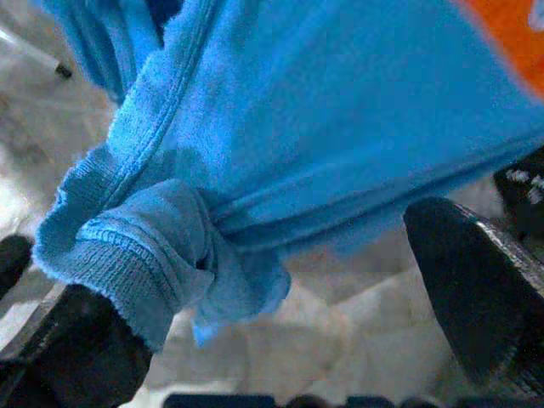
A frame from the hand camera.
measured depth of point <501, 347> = 2.6 inches.
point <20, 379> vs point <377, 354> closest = Point <20, 379>.
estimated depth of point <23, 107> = 30.1 inches.
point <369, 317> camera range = 33.9 inches.
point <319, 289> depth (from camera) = 33.2 inches.
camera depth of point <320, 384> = 31.1 inches.
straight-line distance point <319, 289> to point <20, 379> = 31.9 inches.
